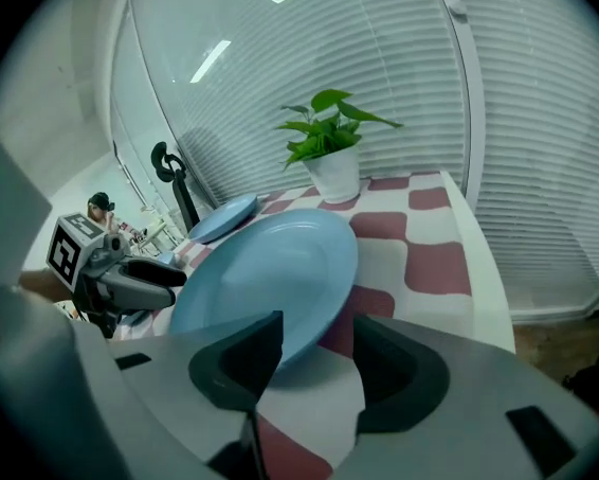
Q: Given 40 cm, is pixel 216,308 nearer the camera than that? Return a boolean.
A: True
